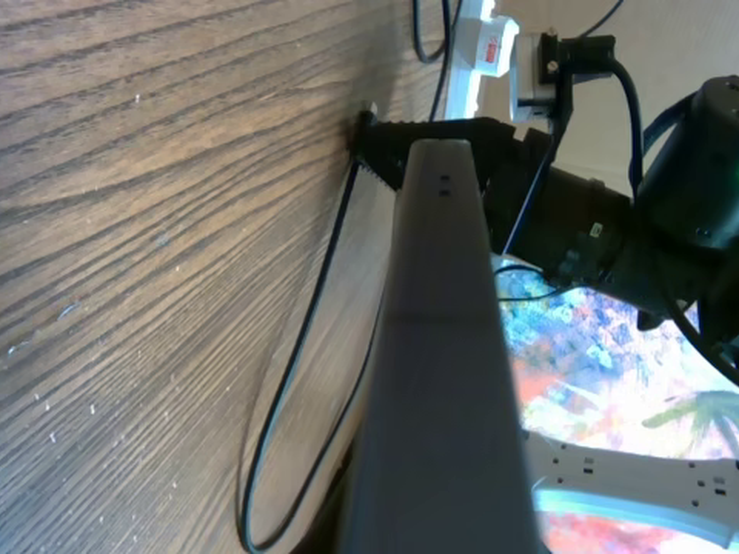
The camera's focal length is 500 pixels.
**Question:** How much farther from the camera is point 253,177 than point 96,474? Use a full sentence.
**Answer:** Point 253,177 sits deeper in the scene than point 96,474, by 4.4 cm.

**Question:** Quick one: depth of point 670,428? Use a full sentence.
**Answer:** Point 670,428 has a depth from the camera of 107.2 cm.

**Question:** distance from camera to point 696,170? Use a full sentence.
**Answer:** The depth of point 696,170 is 22.1 cm.

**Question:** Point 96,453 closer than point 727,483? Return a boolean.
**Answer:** True

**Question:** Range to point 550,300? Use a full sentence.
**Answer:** From the lens, point 550,300 is about 102.3 cm away.

